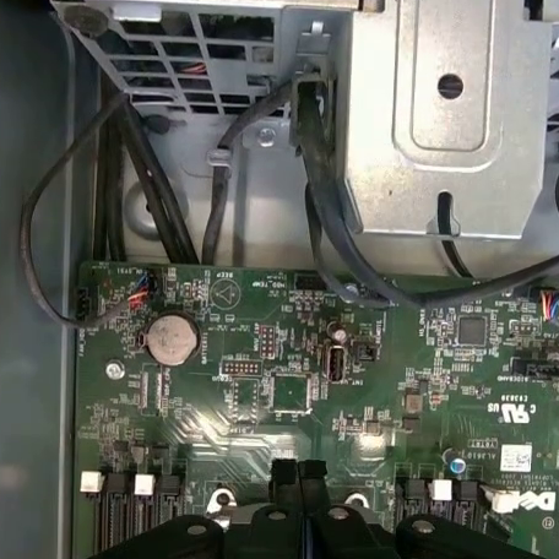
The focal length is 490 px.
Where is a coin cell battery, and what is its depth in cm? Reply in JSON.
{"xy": [174, 338], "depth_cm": 19.3}
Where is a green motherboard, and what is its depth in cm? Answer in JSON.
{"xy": [288, 397], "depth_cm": 20.1}
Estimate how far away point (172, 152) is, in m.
0.213
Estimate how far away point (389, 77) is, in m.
0.115
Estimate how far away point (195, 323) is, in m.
0.197
